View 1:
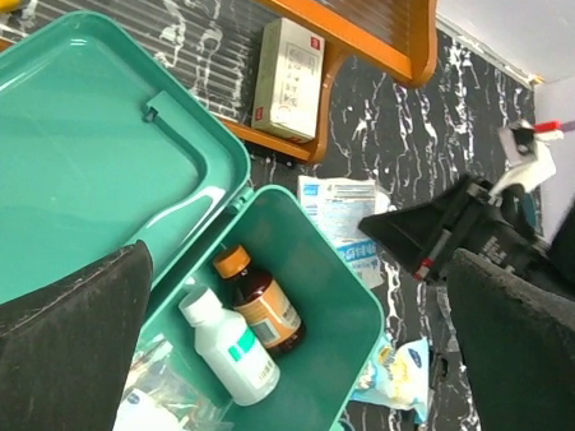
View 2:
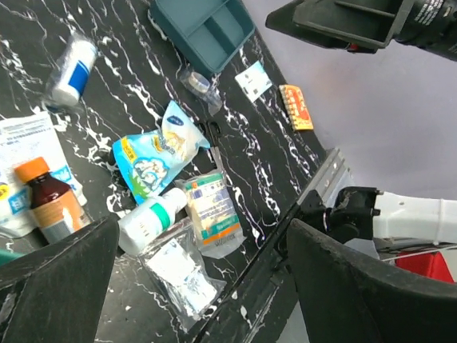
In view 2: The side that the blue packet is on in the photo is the left.
